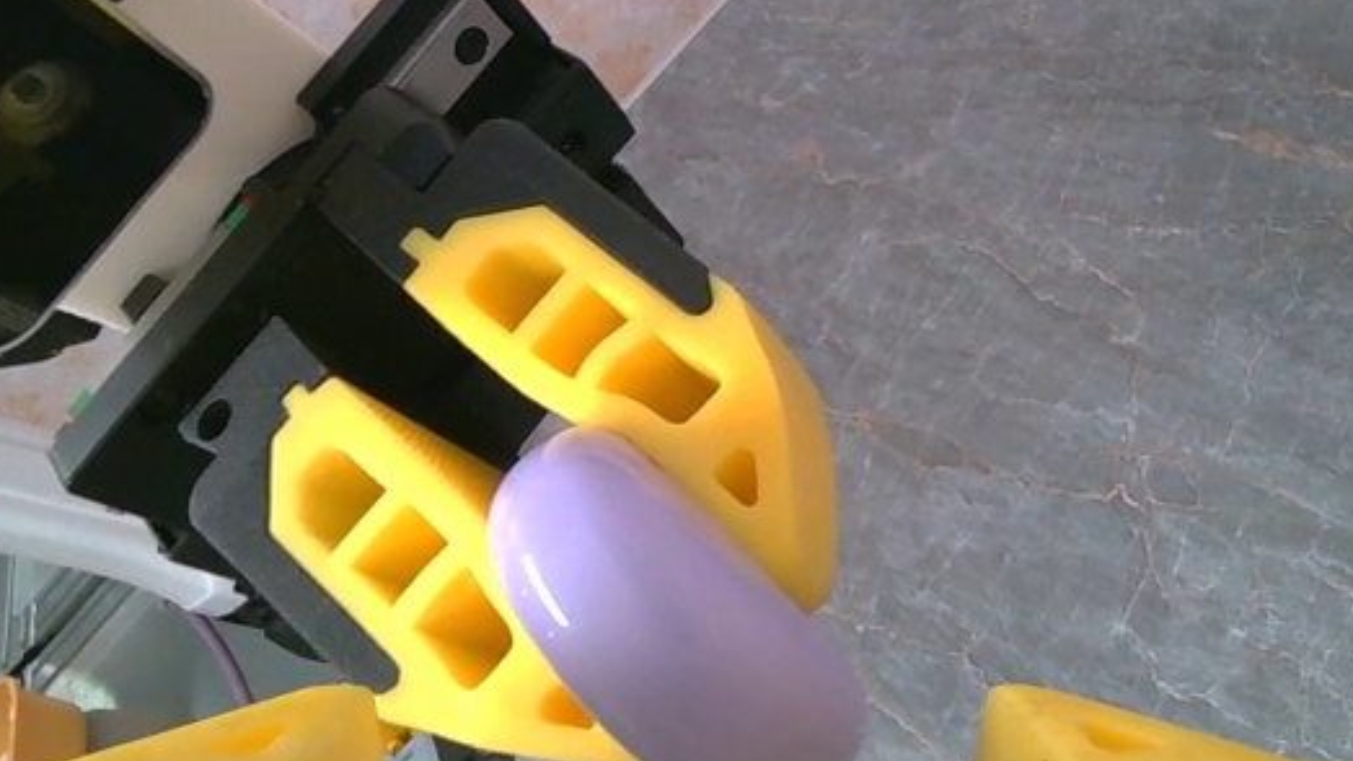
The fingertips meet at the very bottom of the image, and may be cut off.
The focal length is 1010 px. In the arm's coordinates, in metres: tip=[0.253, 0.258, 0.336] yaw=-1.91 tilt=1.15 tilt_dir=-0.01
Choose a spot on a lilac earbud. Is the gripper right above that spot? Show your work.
Lilac earbud: pixel (645, 604)
Spot straight below the gripper: (710, 742)
Gap right in the image ≈ -0.002 m
Gap up in the image ≈ 0.012 m
Image right, in the arm's axes = (cos(yaw), sin(yaw)) = (cos(-1.91), sin(-1.91)) = (-0.333, -0.943)
Image up, in the arm's axes = (-sin(yaw), cos(yaw)) = (0.943, -0.333)
Move = gap right * image right + gap up * image up = -0.002 * (-0.333, -0.943) + 0.012 * (0.943, -0.333) = (0.012, -0.002) m
Goal = tip + move = (0.253, 0.258) + (0.012, -0.002) = (0.265, 0.256) m
Distance to move = sqrt(0.012^2 + (-0.002)^2) = 0.012 m
Lined up (within 0.02 m)? 0.012 < 0.02, so yes
